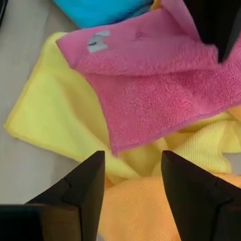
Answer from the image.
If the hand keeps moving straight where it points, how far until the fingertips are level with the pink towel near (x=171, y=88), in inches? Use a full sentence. Looking down the gripper's axis, the fingertips are behind the pink towel near (x=171, y=88) by 4 inches.
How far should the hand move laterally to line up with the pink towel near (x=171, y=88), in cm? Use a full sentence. The left/right displacement of the pink towel near (x=171, y=88) relative to the tool tip is 4 centimetres right.
